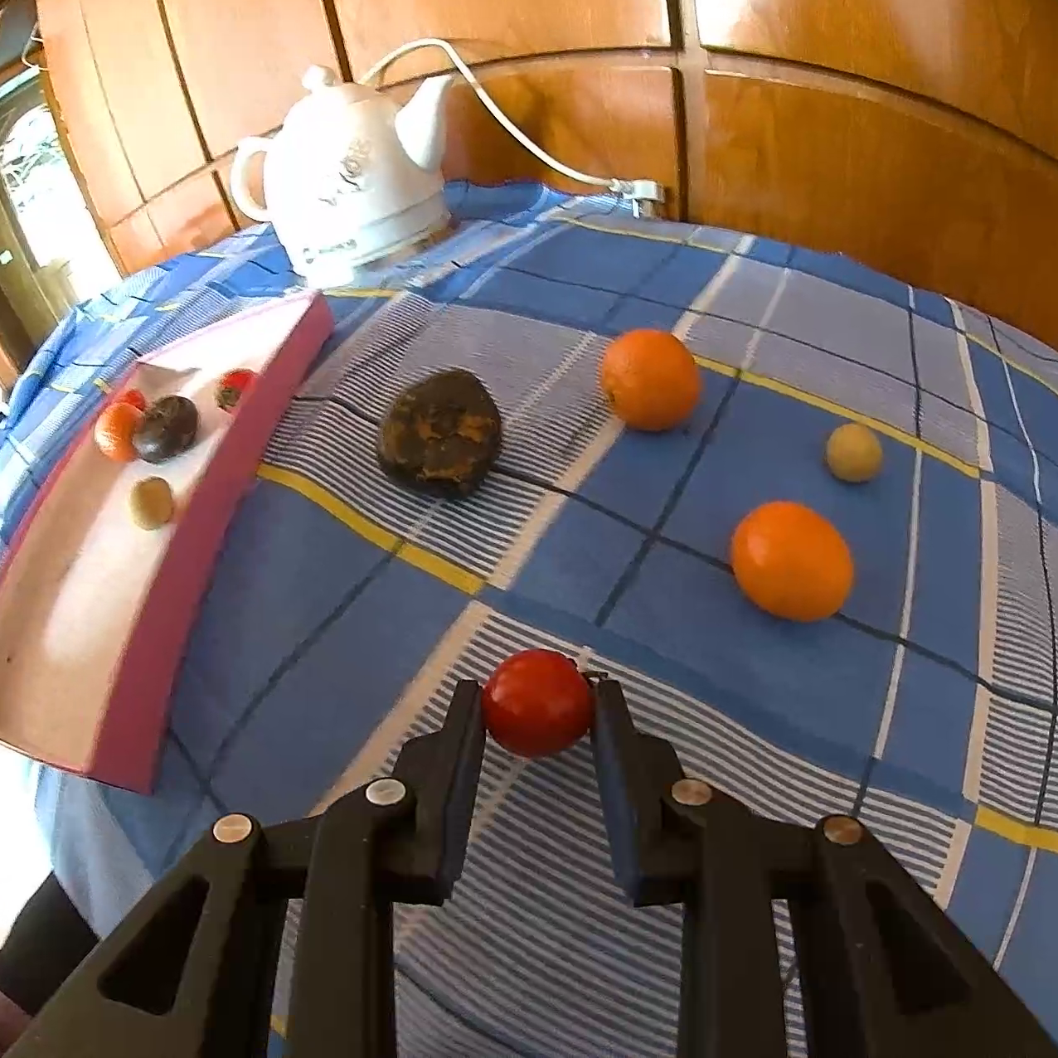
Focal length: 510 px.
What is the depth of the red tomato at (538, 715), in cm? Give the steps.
Real size ≈ 2.6 cm
Edges: (532, 648), (543, 757)
Size in the image = √((543 - 532)² + (757 - 648)²) = 110 px
Depth = focal length × real size / size in the image = 510 × 2.6 / 110 = 12.1 cm
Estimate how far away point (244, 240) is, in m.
0.574
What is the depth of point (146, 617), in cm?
13.8
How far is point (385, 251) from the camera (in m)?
0.339
